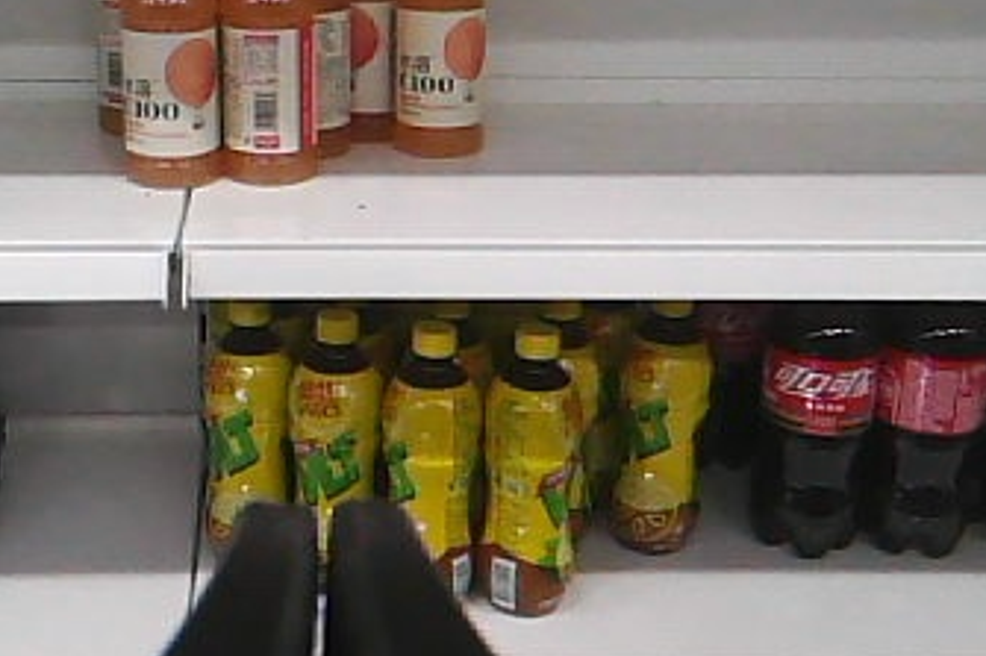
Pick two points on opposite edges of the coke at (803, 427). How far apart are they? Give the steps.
Actual size ≈ 6.9 cm
Endpoints: (764, 424), (863, 434)
Size in pixels = √((863 − 764)² + (434 − 424)²) = 100 px
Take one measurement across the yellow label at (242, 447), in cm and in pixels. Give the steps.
Actual size ≈ 5.6 cm
Endpoints: (207, 447), (284, 447)
Size in pixels = 284 − 207 = 77 px
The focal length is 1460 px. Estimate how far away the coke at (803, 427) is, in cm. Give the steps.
Depth = focal length × actual size / size in pixels = 1460 × 6.9 / 100 = 100.7 cm
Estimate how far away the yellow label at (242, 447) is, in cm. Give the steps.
Depth = focal length × actual size / size in pixels = 1460 × 5.6 / 77 = 106.2 cm
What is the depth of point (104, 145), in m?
1.058
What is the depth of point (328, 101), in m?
1.014
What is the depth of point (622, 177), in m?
0.992
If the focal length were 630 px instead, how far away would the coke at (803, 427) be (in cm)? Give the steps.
Depth = focal length × actual size / size in pixels = 630 × 6.9 / 100 = 43.5 cm
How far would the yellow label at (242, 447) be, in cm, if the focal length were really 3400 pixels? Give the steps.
Depth = focal length × actual size / size in pixels = 3400 × 5.6 / 77 = 247.3 cm
